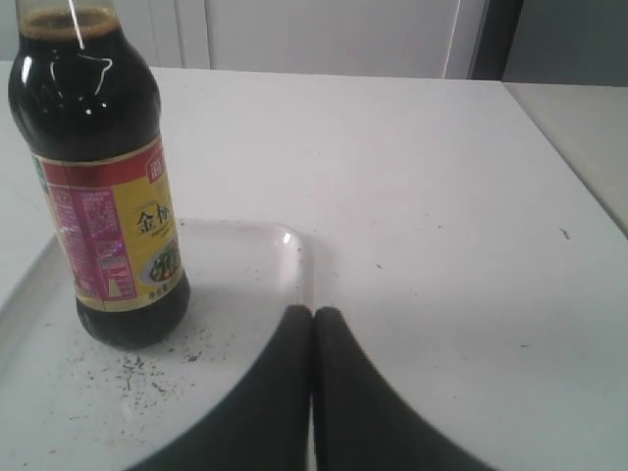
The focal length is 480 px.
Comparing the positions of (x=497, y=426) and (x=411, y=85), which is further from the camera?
(x=411, y=85)

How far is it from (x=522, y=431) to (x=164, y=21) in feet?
2.93

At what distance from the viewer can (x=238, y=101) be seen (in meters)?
0.61

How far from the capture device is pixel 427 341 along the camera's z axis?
313 millimetres

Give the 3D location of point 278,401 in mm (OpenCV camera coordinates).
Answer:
(-5, 29, 75)

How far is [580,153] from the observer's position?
52.6 cm

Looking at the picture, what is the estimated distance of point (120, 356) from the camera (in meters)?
0.30

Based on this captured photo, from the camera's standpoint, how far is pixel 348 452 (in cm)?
6.2

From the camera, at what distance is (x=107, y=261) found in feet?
0.84

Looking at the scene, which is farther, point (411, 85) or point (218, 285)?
point (411, 85)

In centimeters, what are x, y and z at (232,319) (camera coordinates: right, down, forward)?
(-5.4, 7.0, 32.2)

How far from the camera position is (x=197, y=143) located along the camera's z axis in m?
0.52

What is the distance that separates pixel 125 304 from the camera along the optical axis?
0.27 metres

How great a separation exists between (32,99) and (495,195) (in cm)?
37.9

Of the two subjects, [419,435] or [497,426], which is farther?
[497,426]

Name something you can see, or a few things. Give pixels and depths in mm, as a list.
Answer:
- soy sauce bottle [93, 177]: 226 mm

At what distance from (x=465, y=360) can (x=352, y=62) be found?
0.84 m

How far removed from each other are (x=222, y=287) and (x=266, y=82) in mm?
393
